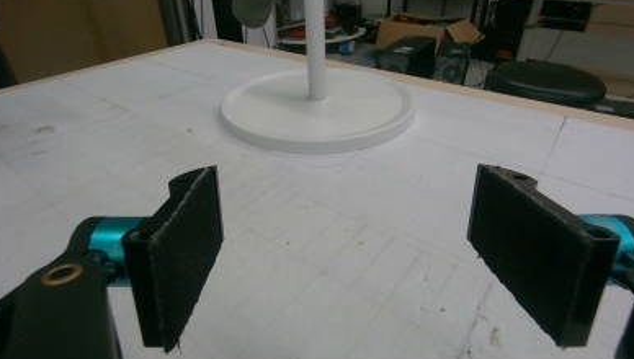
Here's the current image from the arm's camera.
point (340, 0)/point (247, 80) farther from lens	Point (340, 0)
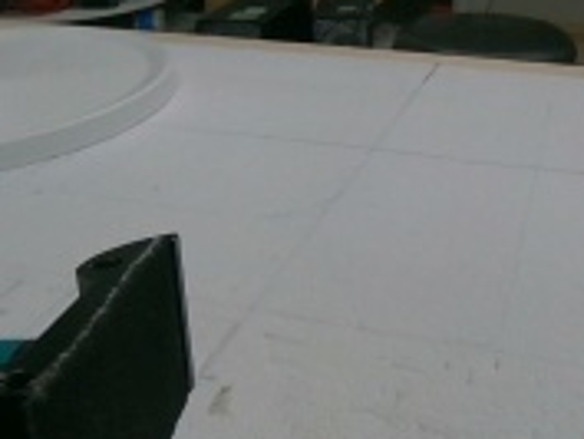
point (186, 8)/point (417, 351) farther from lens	Point (186, 8)
